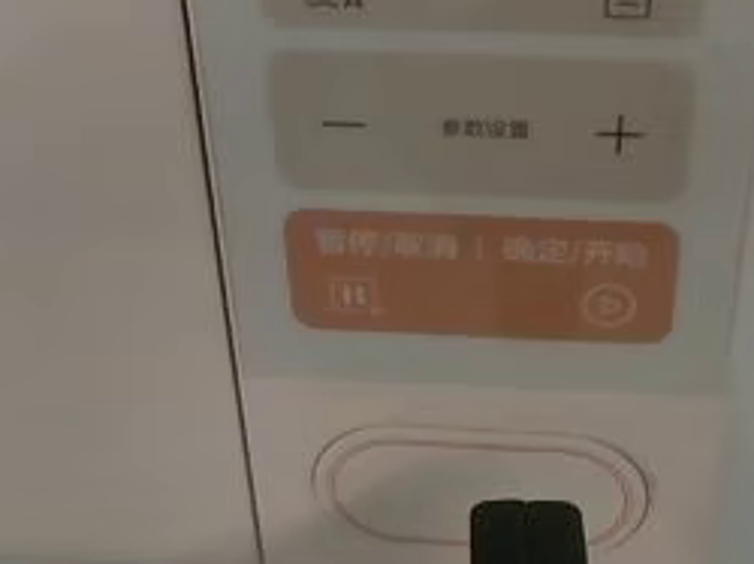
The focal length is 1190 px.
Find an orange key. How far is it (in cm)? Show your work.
Location: (484, 272)
Edges: (289, 269), (678, 285)
Size in the image = sqrt((678 - 289)^2 + (285 - 269)^2) = 389 px
Real size ≈ 5.8 cm
Depth = focal length * real size / size in the image = 1190 * 5.8 / 389 = 17.7 cm
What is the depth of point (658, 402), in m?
0.188
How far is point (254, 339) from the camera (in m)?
0.188
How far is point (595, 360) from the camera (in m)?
0.185
